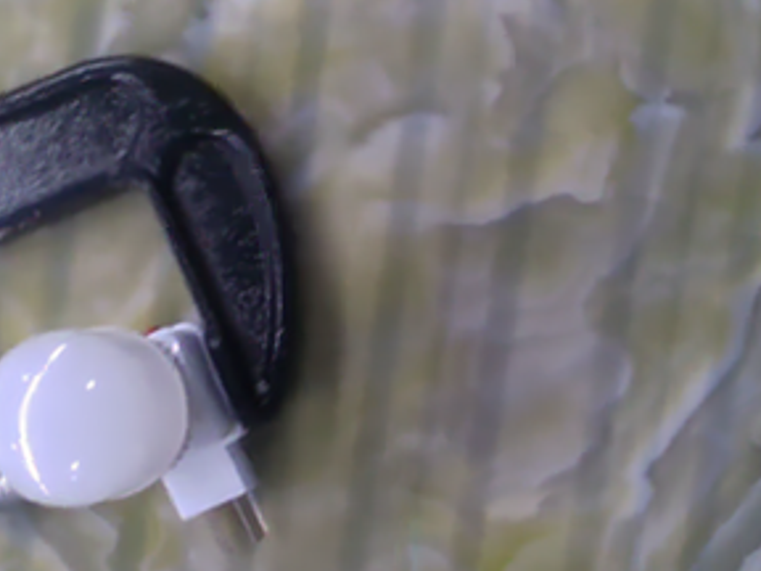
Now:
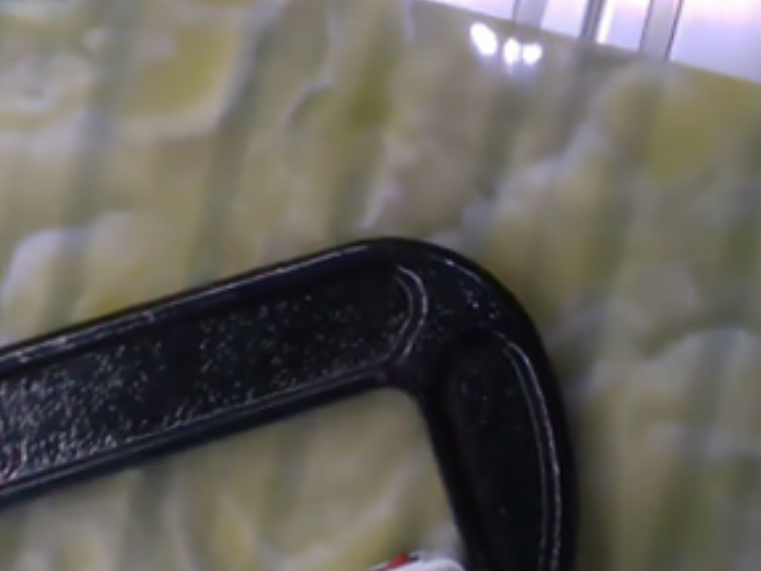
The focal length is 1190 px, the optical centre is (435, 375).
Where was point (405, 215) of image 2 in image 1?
[133, 41]
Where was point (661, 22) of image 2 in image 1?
out of view
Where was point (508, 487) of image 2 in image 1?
[233, 262]
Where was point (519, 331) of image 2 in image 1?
[229, 126]
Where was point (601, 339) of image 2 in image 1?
[315, 133]
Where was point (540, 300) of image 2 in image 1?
[257, 104]
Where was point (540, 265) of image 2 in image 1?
[254, 74]
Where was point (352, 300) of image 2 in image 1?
[86, 113]
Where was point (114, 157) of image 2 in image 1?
out of view
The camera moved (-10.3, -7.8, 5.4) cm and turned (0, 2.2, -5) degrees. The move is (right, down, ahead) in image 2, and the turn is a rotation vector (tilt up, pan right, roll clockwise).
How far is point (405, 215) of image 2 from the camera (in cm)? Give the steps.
Same point in image 1: (133, 41)
Lens distortion: small
Corrected for the turn = (133, 41) rotated by (0, -2.2, 5) degrees = (115, 10)
Disparity in x = 115 − 405 = -290 px
Pixels from centre = 115 − 435 = -320 px
Depth = (focal length × move right − pixels from centre × move ahead) / disparity = (1190 × (-10.3) − (-320) × 5.4) / (-290) = (-12257 − (-1728)) / (-290) = -10529 / (-290) = 36.3 cm
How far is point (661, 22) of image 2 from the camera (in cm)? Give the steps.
Same point in image 1: out of view, so can't triangulate
Estimated depth ≈ 36.3 cm
